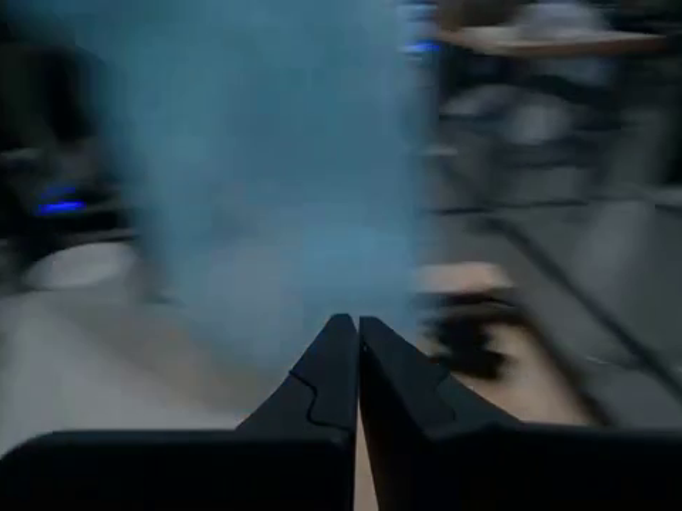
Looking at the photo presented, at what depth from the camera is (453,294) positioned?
0.723m

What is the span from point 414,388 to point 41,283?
600 mm

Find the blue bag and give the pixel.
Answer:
(260, 185)

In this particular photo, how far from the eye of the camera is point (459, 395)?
0.216 feet

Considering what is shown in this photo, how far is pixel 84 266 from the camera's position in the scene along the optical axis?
0.558 metres

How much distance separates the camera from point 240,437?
3.3 cm

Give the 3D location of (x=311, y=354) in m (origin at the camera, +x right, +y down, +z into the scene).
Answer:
(-0.005, 0.018, 0.080)

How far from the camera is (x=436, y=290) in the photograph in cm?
73.5

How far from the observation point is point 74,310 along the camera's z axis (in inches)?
20.21

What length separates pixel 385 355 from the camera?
0.080 metres

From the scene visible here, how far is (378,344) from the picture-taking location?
0.280ft

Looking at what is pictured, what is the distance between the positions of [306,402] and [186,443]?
0.103 feet

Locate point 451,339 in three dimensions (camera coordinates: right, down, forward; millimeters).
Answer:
(154, 119, 642)
